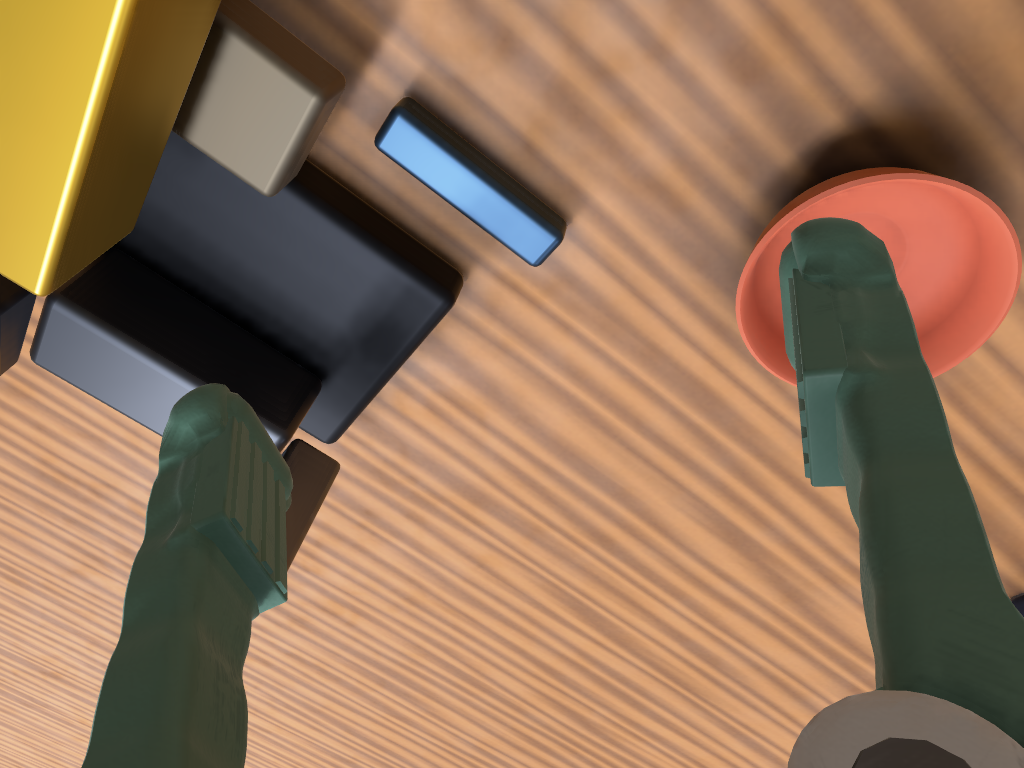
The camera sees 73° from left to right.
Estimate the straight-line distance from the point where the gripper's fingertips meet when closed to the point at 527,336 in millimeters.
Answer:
283

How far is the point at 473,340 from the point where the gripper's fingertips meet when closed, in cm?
29.3

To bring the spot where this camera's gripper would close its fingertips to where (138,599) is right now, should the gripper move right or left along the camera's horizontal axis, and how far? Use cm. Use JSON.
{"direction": "left", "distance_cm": 5.2}

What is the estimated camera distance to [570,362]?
1.390 feet

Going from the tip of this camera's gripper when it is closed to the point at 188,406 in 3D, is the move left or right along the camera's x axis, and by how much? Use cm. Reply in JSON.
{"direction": "left", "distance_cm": 5.9}

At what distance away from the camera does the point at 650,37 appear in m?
0.304

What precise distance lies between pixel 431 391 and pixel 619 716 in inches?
16.82

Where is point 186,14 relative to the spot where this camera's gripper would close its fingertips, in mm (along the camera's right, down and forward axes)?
(-103, -113, 84)

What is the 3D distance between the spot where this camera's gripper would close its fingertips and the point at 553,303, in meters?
0.268

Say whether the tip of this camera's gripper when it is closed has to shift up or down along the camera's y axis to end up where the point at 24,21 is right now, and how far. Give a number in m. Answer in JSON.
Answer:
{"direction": "up", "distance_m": 0.098}

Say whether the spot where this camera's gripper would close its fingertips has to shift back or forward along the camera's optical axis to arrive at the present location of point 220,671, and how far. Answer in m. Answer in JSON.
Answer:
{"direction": "back", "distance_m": 0.043}

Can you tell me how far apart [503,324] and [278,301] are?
0.129m

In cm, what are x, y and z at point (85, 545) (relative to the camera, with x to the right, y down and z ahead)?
(-40.9, 15.5, 66.7)

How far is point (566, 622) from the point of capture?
60.1cm

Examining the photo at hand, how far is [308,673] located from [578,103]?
665 mm

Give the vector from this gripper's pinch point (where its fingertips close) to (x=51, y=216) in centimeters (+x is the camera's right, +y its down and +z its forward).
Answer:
(-15.7, -5.4, 10.0)

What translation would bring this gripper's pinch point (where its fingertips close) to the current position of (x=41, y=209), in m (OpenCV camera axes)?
(-0.159, -0.056, 0.099)

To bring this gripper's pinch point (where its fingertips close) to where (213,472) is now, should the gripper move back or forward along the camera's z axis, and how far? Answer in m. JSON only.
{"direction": "back", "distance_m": 0.021}

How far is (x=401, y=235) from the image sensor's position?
0.376m

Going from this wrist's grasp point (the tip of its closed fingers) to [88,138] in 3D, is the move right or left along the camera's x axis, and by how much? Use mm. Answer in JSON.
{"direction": "left", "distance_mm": 132}
